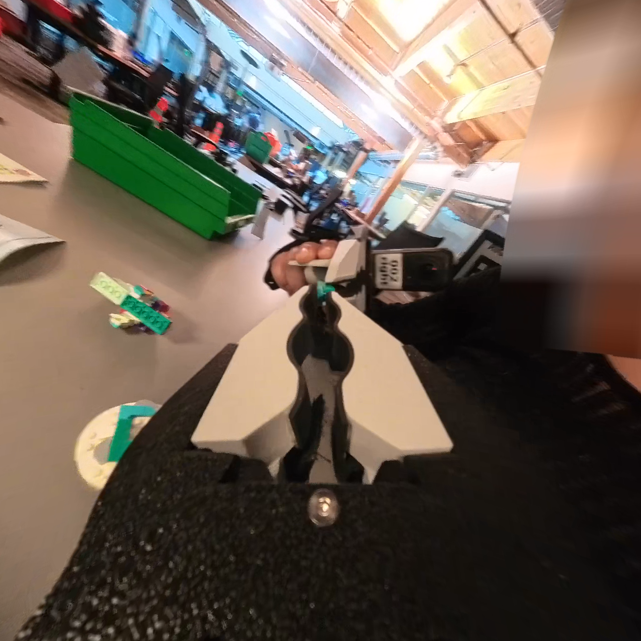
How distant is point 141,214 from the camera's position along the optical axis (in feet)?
1.479

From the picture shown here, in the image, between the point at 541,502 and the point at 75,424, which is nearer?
the point at 541,502

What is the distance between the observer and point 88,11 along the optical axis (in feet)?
9.325

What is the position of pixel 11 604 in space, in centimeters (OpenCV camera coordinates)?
(-13.1, 12.0, 11.4)

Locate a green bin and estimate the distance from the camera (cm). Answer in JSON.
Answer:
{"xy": [156, 177], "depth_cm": 46.8}

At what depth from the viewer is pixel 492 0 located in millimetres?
2743

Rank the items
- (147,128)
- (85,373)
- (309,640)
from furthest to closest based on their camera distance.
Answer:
(147,128), (85,373), (309,640)

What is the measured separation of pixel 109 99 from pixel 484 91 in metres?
5.407

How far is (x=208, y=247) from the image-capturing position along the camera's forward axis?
19.42 inches

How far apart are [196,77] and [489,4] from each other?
4235 mm

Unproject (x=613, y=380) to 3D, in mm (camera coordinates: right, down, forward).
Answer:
(216, 44, 199)

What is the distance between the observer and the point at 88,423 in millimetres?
180

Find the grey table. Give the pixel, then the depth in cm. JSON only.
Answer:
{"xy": [69, 364], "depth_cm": 20.2}

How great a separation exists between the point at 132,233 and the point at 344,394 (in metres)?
0.443

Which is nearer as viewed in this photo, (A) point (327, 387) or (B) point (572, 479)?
(B) point (572, 479)

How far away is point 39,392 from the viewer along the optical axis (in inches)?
7.02

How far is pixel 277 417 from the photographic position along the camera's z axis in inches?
2.75

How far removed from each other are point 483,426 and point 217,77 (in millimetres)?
6974

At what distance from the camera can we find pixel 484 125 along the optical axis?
4.932m
